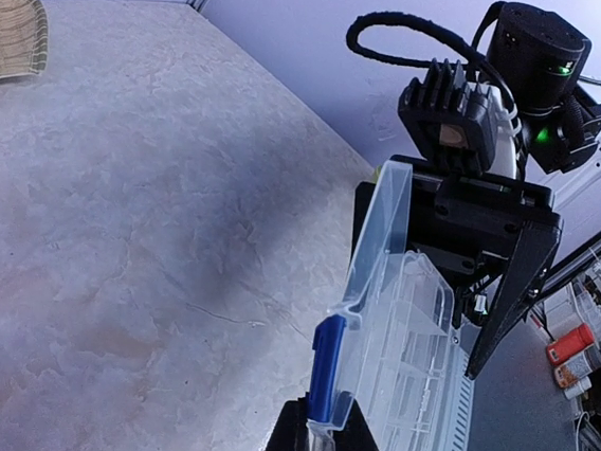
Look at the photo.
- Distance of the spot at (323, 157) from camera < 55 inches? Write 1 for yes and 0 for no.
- 1
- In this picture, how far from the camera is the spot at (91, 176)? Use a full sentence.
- The depth of the spot at (91, 176) is 11.6 inches.
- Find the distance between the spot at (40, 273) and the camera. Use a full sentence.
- The estimated depth of the spot at (40, 273) from the camera is 8.5 inches.
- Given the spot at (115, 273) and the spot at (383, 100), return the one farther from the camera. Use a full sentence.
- Seen from the camera, of the spot at (115, 273) and the spot at (383, 100) the further one is the spot at (383, 100).
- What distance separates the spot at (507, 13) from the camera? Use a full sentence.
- The spot at (507, 13) has a depth from the camera of 6.9 inches.
